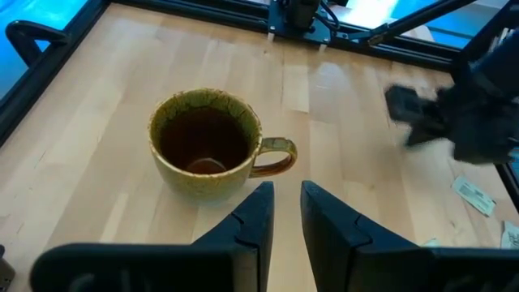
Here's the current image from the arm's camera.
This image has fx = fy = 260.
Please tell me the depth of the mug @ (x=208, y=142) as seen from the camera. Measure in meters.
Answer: 0.315 meters
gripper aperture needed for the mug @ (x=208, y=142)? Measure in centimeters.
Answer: 10.0 centimeters
